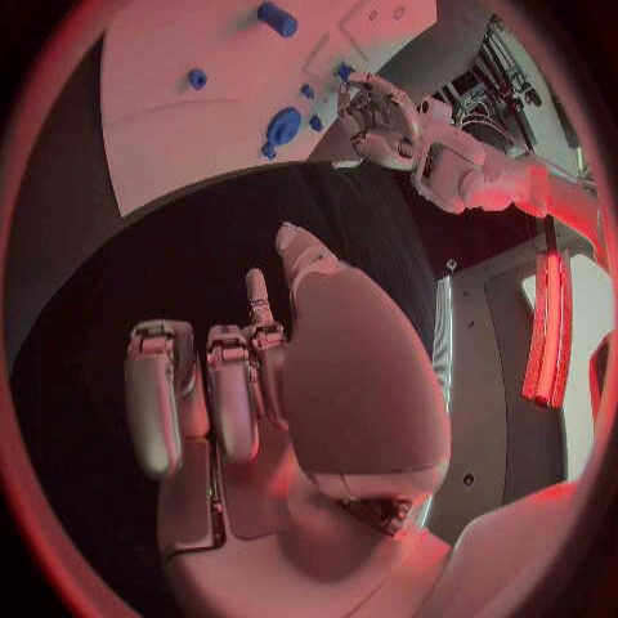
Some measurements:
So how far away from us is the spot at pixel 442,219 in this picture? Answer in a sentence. The spot at pixel 442,219 is at a depth of 1917 millimeters.
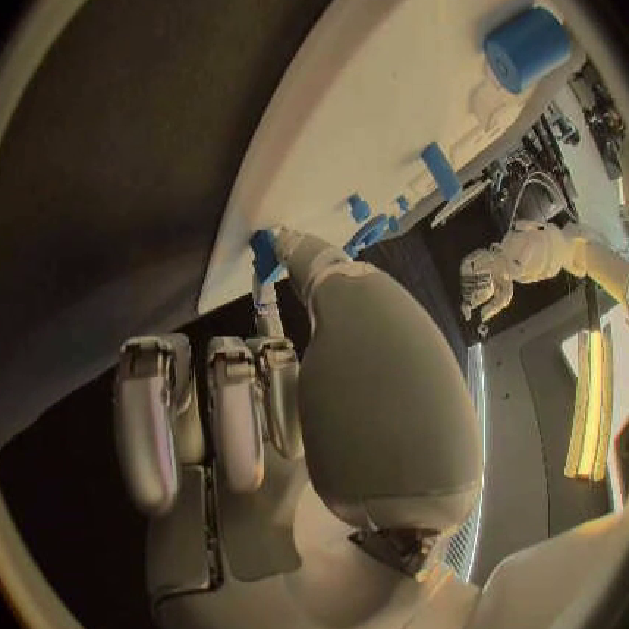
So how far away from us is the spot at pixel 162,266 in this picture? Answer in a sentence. The spot at pixel 162,266 is at a depth of 95 millimeters.
